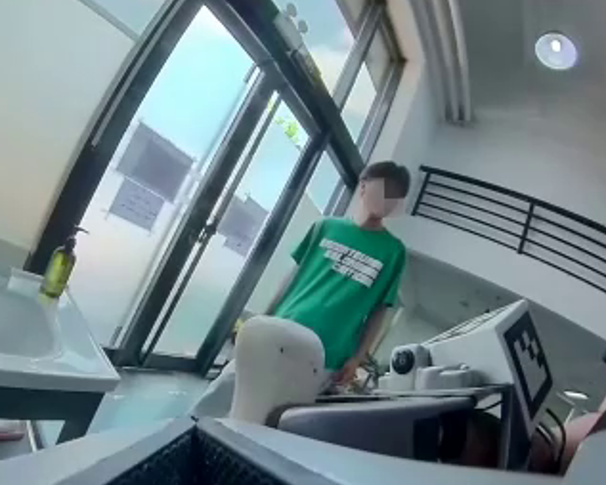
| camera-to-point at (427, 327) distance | 15.9 ft |
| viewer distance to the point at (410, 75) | 12.4 ft |
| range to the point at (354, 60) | 9.4 ft |
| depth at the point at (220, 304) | 7.5 ft |
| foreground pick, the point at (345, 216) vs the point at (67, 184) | The point at (67, 184) |
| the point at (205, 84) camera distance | 5.3 ft |
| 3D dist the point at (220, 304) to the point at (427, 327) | 12.7 ft |
